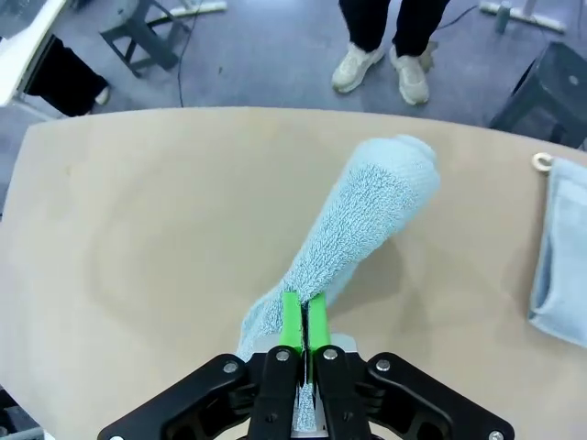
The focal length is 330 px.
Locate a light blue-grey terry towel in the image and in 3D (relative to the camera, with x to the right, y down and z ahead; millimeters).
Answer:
(361, 230), at (31, 2, 154)

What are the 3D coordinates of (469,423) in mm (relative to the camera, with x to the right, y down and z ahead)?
(46, 52, 69)

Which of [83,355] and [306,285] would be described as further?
[83,355]

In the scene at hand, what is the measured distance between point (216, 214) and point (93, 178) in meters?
0.24

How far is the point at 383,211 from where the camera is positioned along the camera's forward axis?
0.15 m

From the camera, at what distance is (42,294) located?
448 mm

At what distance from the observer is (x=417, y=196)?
0.16 metres

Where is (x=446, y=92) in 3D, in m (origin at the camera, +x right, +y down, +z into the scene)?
(0.635, -0.565, 1.224)

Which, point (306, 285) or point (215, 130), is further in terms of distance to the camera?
point (215, 130)

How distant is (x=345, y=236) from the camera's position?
15.4 centimetres

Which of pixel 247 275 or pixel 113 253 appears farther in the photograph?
pixel 113 253

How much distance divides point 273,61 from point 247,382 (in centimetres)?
159.8

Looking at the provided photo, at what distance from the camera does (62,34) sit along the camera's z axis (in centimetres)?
219.2

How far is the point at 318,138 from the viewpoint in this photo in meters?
0.36

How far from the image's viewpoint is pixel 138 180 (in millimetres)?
423

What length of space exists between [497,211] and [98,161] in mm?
547

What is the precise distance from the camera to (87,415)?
0.39 metres

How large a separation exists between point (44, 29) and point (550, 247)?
1.30 meters
